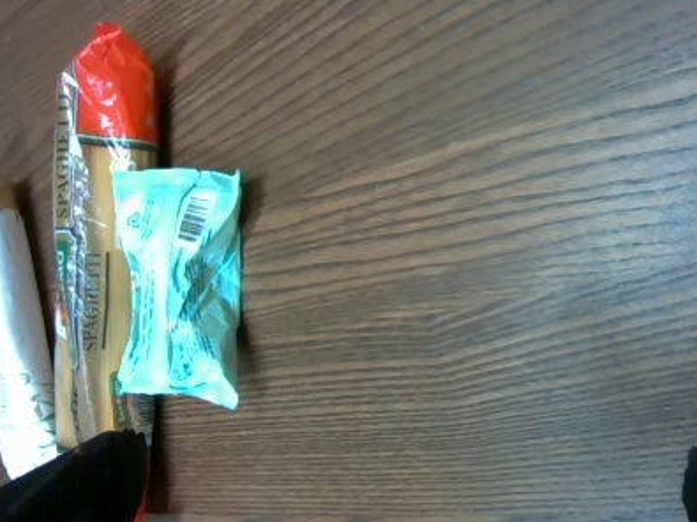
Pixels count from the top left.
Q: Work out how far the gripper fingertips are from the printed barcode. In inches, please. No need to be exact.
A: 9 inches
